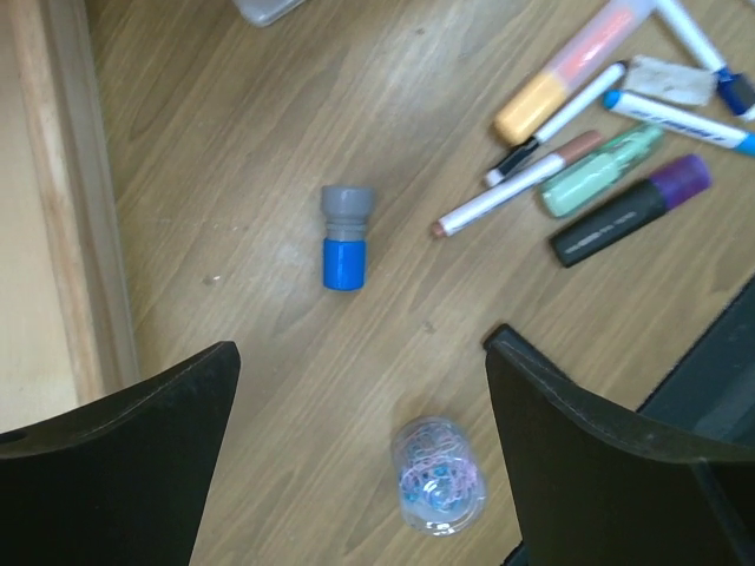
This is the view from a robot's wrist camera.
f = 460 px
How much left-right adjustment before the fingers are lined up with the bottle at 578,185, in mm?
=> 133 millimeters right
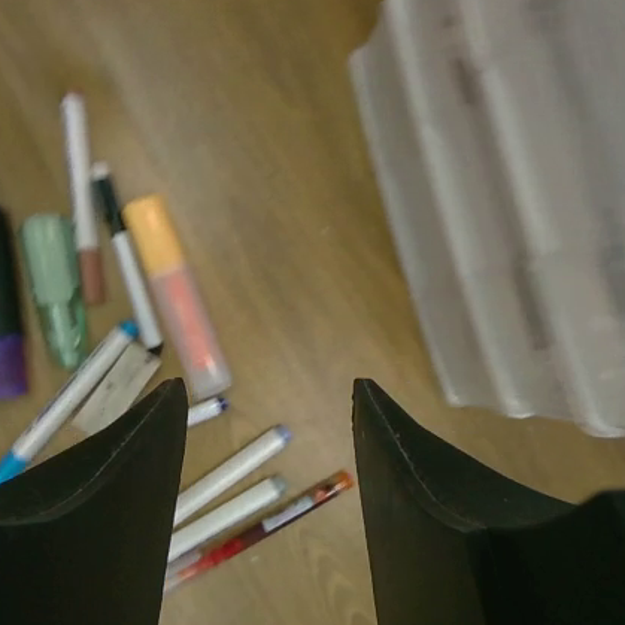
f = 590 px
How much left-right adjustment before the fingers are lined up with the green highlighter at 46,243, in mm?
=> 127 millimeters left
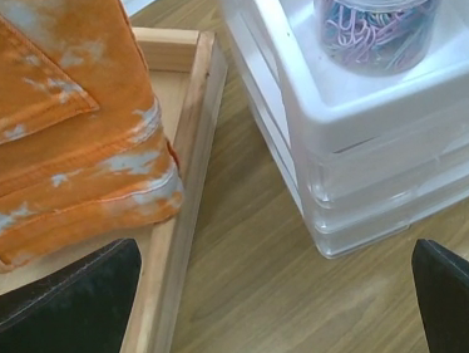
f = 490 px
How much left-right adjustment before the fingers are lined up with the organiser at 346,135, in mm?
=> 29 millimeters right
